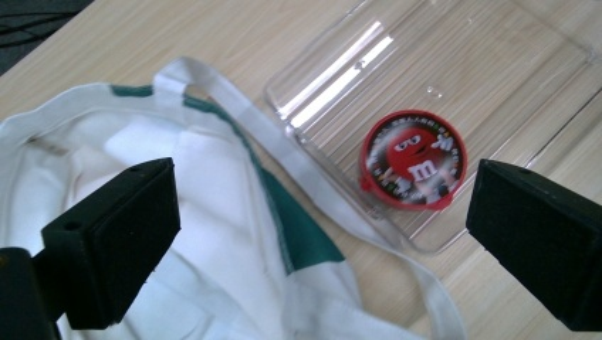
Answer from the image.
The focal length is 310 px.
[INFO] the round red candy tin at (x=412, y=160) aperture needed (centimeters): 6.5
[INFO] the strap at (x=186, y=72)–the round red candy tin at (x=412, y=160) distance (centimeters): 17.5
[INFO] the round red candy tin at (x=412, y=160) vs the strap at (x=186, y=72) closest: round red candy tin
